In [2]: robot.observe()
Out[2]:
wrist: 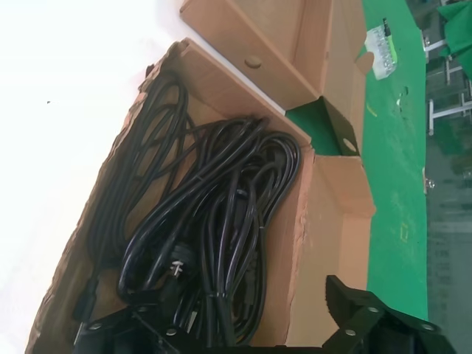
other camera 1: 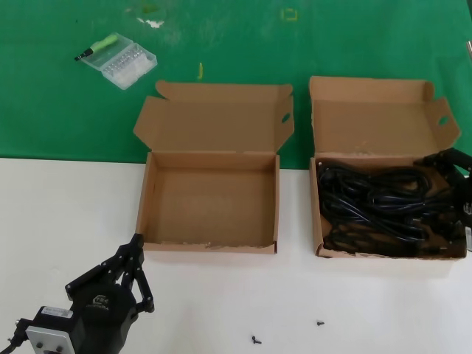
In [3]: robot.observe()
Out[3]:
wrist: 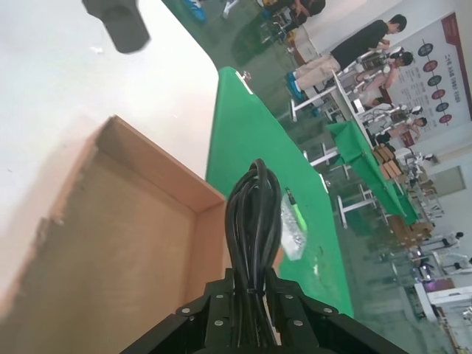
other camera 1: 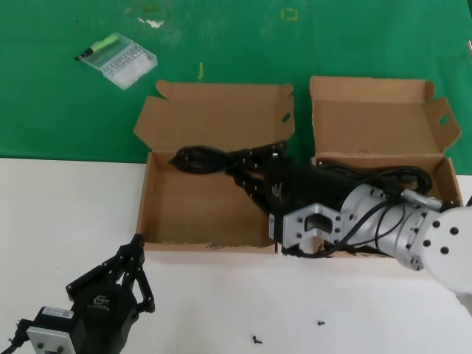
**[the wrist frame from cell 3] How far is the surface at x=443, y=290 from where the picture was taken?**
Estimated at 414.4 cm.

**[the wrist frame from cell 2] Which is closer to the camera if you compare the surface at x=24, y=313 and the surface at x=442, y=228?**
The surface at x=24, y=313 is closest.

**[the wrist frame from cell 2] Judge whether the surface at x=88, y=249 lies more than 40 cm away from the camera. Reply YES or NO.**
NO

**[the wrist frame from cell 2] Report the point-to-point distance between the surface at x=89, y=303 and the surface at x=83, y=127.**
12.6 cm

